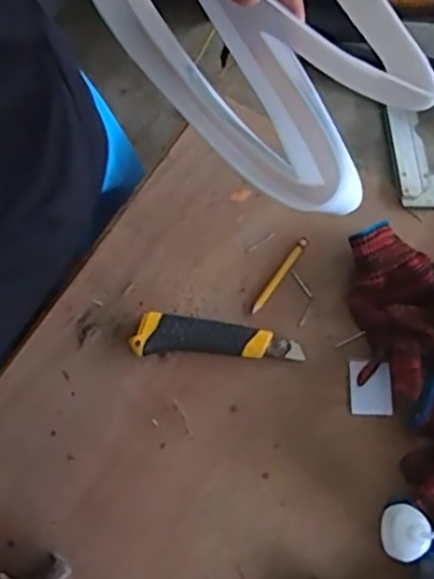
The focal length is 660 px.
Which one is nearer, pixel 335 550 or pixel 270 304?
pixel 335 550

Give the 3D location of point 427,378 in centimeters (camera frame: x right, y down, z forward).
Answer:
(19.4, 8.2, 61.2)

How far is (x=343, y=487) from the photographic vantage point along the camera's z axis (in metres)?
0.608

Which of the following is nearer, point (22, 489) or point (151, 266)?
point (22, 489)

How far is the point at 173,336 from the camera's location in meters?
0.634

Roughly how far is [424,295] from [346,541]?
0.789 feet

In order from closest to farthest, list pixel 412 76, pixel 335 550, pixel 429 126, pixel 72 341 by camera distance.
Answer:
pixel 412 76
pixel 335 550
pixel 72 341
pixel 429 126

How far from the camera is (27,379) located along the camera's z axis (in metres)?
0.638

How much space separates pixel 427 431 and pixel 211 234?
28.4cm

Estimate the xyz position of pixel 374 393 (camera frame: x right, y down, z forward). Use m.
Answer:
(0.150, 0.098, 0.632)

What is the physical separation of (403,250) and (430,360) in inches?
4.34

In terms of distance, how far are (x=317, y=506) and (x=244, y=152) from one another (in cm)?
33.1

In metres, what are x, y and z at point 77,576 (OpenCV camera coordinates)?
(-0.122, 0.252, 0.591)

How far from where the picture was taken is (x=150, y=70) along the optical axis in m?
0.473

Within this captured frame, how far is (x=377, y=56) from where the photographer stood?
0.424 m

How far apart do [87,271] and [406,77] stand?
1.239ft

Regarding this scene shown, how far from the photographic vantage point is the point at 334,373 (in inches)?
25.15

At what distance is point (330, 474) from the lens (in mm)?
611

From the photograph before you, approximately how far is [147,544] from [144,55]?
414 mm

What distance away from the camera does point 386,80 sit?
1.375 feet

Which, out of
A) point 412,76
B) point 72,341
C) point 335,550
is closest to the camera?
point 412,76

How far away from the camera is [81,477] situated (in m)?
0.613
